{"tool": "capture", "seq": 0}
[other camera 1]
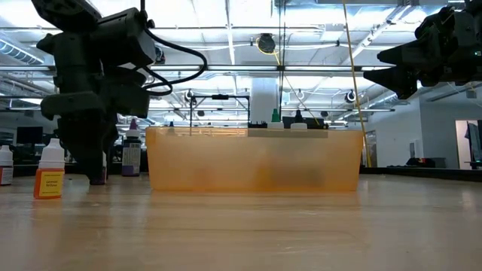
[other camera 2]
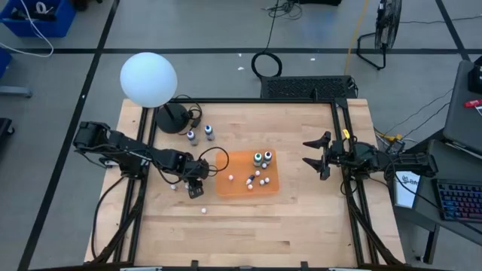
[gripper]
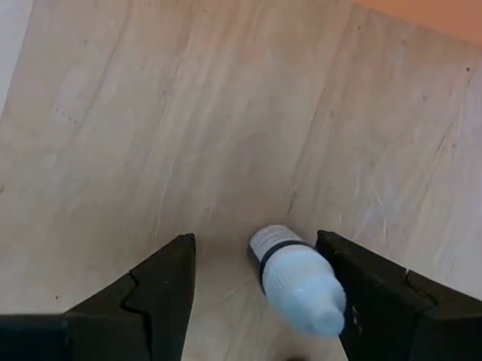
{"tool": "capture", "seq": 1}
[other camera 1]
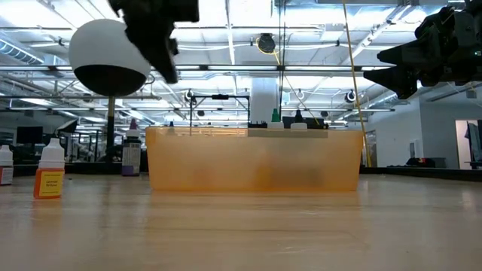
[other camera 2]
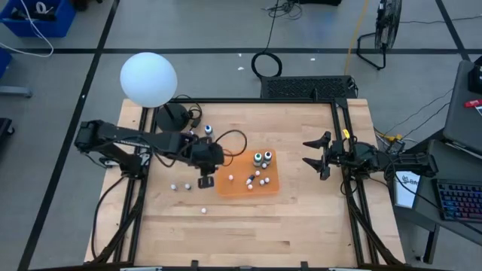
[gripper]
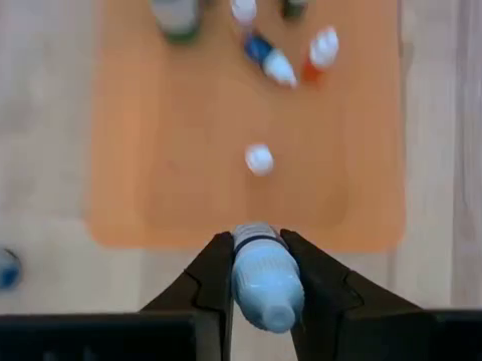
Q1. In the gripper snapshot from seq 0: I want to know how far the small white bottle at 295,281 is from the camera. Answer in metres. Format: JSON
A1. {"value_m": 0.078}

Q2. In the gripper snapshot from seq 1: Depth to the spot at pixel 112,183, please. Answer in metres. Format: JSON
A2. {"value_m": 0.249}

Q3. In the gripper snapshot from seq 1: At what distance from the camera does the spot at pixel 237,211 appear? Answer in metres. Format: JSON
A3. {"value_m": 0.249}

